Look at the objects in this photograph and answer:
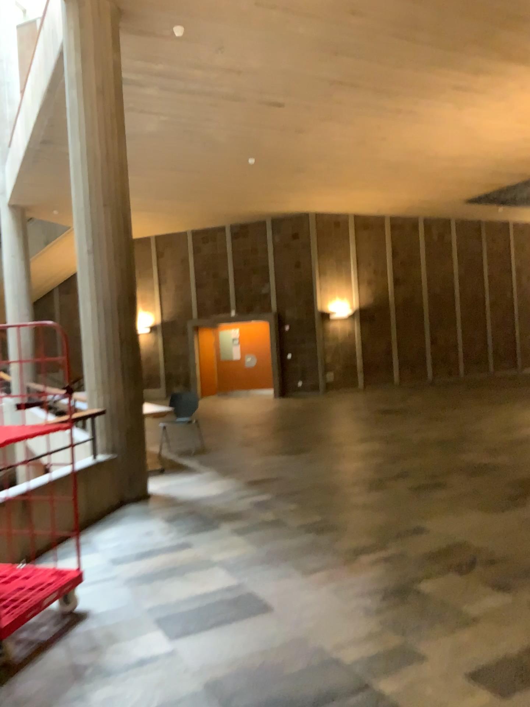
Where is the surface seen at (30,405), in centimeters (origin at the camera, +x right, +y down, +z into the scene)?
(-138, 32, 350)

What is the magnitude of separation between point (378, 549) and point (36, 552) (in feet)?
7.60

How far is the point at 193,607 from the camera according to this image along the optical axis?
3299 mm

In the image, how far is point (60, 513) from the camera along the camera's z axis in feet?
11.4

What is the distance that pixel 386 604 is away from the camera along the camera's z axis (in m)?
3.20

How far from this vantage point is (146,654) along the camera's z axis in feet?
9.27

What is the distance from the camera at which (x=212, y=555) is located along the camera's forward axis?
4105 mm

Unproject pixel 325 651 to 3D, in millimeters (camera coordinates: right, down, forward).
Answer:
(276, 1389, 2760)

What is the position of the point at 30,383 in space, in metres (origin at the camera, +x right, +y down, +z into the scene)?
(-1.40, 0.19, 3.54)

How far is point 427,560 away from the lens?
3.78 meters

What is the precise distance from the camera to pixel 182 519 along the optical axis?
493 cm

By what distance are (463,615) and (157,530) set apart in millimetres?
2476

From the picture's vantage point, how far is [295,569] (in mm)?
3781

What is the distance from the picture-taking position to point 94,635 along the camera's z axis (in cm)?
306
